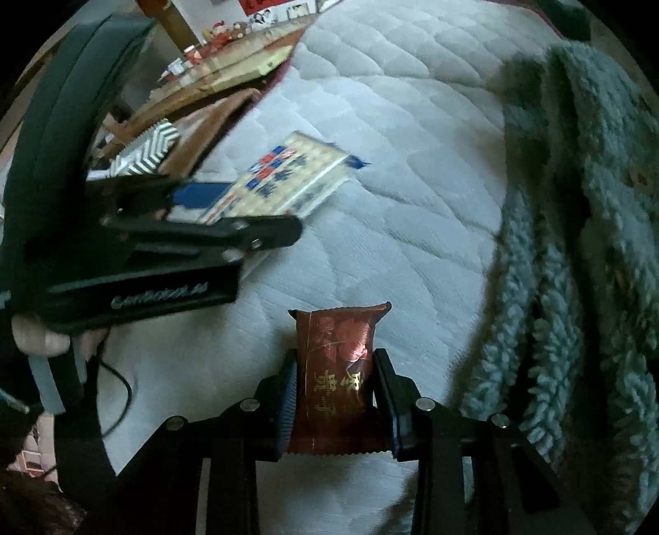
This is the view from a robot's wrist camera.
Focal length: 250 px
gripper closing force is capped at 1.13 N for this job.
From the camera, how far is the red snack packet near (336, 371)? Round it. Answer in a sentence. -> The z-distance from the camera to the red snack packet near (336, 371) is 0.10 metres.
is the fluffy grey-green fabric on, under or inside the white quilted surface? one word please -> on
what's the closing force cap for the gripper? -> the closing force is capped at 1.13 N.
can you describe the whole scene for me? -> a white quilted surface fills most of the view, with a fluffy grey-green fabric on the right and a small dark red packet between black gripper jaws at the bottom. another black gripper device with a strap comes in from the left, near a pale patterned packet. cluttered items and wooden pieces sit in the background at the upper left.
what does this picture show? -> a black gripper has its jaws around a small shiny packet with gold characters on it, over a white quilted surface.
